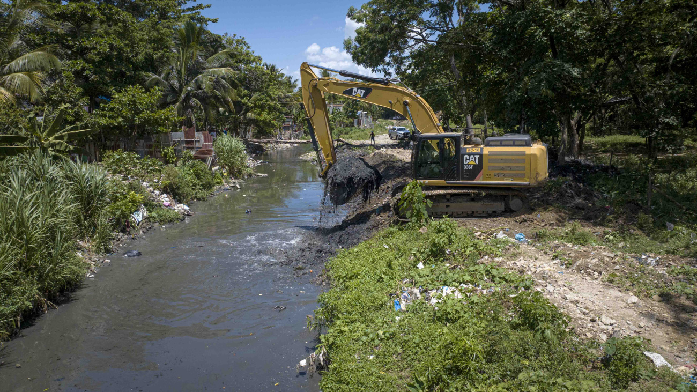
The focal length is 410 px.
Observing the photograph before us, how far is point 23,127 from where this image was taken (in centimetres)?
1234

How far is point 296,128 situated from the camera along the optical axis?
54844 mm

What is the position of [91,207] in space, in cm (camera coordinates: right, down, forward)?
(-670, 29, 1066)

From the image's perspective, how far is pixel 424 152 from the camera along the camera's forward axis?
10.3 m

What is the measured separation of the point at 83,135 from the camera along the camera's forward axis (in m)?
13.4

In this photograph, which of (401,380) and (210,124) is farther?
(210,124)

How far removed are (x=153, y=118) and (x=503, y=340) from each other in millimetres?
16743

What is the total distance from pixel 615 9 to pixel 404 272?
1077 cm

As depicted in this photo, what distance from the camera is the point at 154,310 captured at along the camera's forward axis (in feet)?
25.2

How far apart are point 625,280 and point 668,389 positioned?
250cm

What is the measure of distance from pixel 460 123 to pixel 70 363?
2426 centimetres

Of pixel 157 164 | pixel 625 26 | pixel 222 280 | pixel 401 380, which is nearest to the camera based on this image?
pixel 401 380

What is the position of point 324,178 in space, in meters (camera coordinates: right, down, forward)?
(-0.67, -0.48, 11.52)

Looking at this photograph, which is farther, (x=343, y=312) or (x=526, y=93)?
(x=526, y=93)

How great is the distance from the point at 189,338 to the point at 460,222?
6473 millimetres

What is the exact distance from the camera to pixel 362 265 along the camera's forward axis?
25.8 feet

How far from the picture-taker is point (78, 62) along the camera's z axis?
16500 mm

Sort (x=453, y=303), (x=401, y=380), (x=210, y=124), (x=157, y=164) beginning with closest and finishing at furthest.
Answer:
(x=401, y=380) → (x=453, y=303) → (x=157, y=164) → (x=210, y=124)

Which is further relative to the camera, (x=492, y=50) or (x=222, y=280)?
(x=492, y=50)

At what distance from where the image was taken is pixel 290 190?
63.5 feet

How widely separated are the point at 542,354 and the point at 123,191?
1204cm

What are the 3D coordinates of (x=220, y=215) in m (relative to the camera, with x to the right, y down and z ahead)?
(-4.66, 0.70, 14.82)

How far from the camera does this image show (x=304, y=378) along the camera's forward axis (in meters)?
5.60
